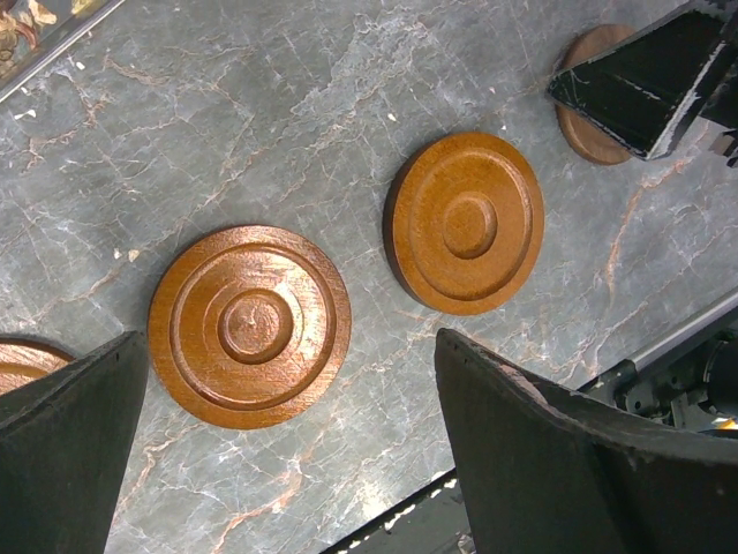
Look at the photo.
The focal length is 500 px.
Q1. The darker brown coaster near (x=251, y=312) width? Answer in a sentence.
A1. From the image, the width of the darker brown coaster near (x=251, y=312) is estimated at 10.8 centimeters.

Q2. How far into the scene is the darker brown coaster near (x=251, y=312), counting from the camera? Answer in a sentence.
A2. From where the picture was taken, the darker brown coaster near (x=251, y=312) is about 26.5 centimeters away.

